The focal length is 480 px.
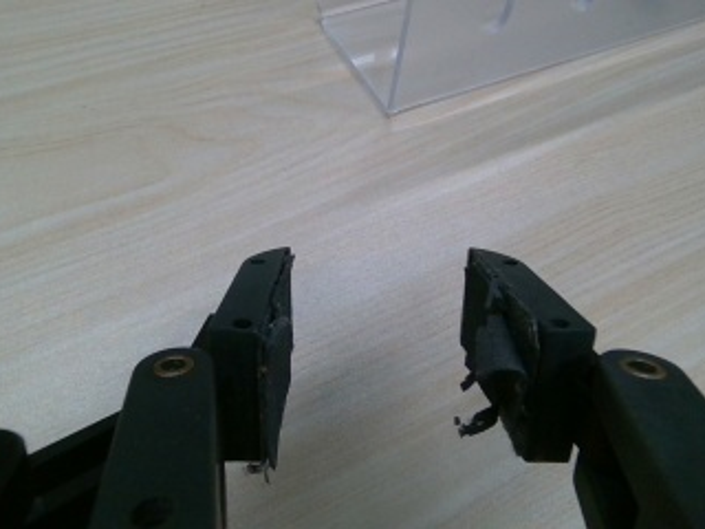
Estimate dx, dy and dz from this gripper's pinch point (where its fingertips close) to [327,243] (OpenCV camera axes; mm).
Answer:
(-14, -14, 34)

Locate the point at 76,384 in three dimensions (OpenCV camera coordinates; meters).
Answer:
(-0.071, 0.031, 0.120)

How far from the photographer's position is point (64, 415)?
0.382ft

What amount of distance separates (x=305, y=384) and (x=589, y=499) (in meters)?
0.07

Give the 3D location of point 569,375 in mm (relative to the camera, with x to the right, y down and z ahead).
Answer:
(33, 17, 75)

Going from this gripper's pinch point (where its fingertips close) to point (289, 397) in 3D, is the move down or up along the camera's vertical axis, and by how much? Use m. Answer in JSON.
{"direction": "down", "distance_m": 0.027}

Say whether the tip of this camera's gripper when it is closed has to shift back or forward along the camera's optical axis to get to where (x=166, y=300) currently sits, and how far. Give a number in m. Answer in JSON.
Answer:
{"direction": "forward", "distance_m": 0.020}

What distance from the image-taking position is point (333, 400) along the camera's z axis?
0.407ft

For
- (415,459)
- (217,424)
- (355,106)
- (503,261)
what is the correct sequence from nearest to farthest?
(217,424), (503,261), (415,459), (355,106)

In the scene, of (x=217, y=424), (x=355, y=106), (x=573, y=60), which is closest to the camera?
(x=217, y=424)

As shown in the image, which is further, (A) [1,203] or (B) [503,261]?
(A) [1,203]

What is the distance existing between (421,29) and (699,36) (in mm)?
154

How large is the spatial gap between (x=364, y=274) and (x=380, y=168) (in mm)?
42

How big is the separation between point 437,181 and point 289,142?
53 mm

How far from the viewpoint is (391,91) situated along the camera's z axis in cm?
16.6

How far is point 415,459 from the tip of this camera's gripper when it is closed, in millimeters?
42

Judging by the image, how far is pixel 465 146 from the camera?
17.3 centimetres

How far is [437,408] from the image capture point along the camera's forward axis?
0.411 feet

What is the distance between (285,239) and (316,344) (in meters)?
0.04

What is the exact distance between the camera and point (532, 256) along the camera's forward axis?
15.1 cm

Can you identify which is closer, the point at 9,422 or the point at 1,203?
the point at 9,422

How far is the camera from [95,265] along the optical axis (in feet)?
0.45

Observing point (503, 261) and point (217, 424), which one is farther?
point (503, 261)

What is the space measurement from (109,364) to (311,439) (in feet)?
0.19

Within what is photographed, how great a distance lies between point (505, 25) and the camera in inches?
6.44

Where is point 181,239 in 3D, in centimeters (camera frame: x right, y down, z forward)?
(-5.2, -0.8, 14.5)

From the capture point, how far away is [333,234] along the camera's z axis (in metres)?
0.15
